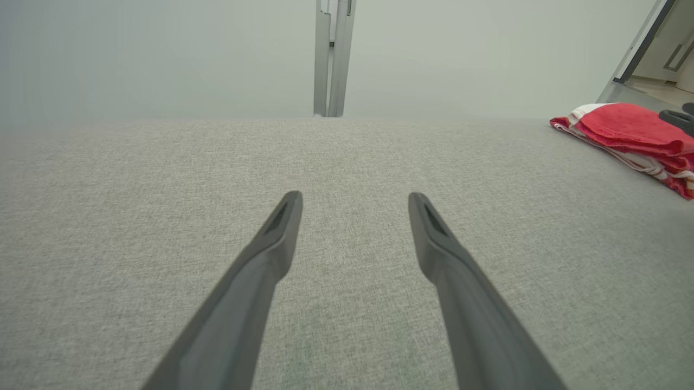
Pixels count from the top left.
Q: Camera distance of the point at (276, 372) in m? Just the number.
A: 0.122
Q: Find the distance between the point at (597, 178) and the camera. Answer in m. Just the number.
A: 0.307
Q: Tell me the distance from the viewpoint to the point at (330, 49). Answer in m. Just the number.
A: 0.601
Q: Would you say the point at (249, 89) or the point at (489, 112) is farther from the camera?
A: point at (489, 112)
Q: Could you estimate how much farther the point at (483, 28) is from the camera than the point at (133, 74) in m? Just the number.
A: 0.115
